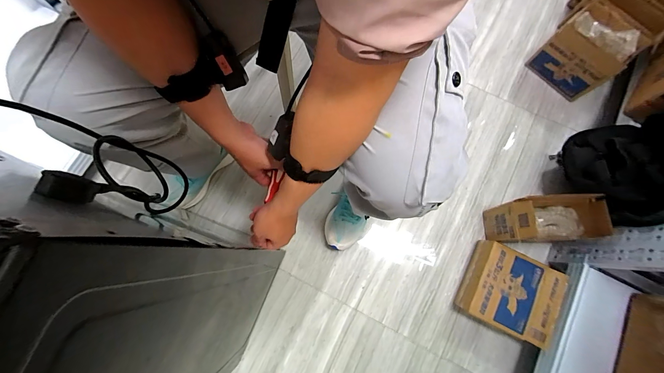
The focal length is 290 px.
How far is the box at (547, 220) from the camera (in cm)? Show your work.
Edges: (483, 222), (609, 215)
Real size: about 33.4 cm
Size in pixels = sqrt((609 - 483)^2 + (222 - 215)^2) = 126 px
Distance from the camera = focal length * real size / size in pixels = 290 * 33.4 / 126 = 76.9 cm
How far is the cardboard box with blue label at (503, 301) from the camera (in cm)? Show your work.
Edges: (465, 271), (559, 314)
Real size: about 27.1 cm
Size in pixels = sqrt((559 - 465)^2 + (314 - 271)^2) = 103 px
Distance from the camera = focal length * real size / size in pixels = 290 * 27.1 / 103 = 76.3 cm
